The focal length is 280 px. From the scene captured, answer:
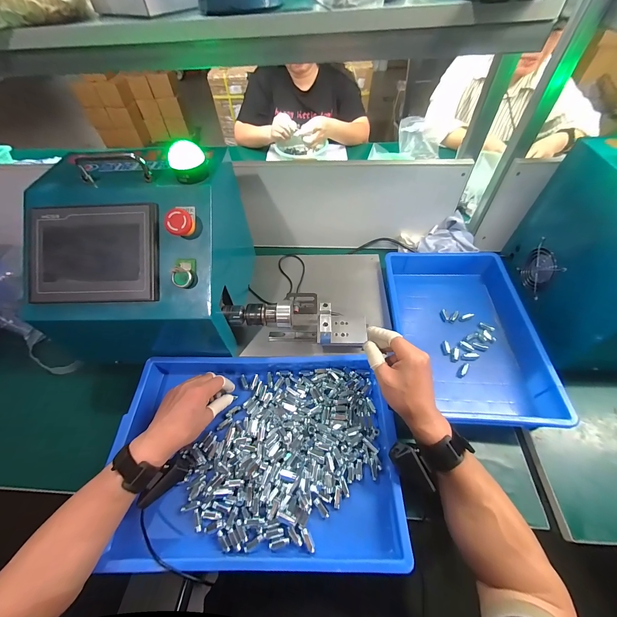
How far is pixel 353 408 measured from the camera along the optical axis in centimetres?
47.3

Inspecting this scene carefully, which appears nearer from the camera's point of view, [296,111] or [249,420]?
[249,420]

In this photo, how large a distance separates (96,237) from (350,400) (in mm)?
480

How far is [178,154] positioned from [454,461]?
0.57 m

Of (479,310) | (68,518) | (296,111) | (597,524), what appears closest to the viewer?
(68,518)

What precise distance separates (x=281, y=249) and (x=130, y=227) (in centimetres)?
37.3

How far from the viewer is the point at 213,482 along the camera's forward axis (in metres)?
0.42

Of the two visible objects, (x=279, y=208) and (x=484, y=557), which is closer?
(x=484, y=557)

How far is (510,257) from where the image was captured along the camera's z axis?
0.62 metres

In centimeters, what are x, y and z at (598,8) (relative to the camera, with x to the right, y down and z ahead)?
(40.0, -41.3, 38.3)

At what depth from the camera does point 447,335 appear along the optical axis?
0.56 metres

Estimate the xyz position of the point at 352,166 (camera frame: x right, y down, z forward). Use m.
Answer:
(0.100, -0.321, 0.628)

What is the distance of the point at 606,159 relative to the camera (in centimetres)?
42.1

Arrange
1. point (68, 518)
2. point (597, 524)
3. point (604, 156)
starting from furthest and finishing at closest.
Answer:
1. point (604, 156)
2. point (597, 524)
3. point (68, 518)

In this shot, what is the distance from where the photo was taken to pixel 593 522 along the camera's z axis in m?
0.38

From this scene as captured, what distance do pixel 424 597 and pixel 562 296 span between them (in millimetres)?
567

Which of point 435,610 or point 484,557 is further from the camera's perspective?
point 435,610

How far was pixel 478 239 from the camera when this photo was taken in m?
0.67

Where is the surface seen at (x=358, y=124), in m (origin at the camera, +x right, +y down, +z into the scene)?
(0.188, -0.692, 1.043)

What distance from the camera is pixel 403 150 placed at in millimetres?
937

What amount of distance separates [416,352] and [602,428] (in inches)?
14.50

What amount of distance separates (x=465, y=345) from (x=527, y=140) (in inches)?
15.69

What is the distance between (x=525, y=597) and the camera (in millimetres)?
299
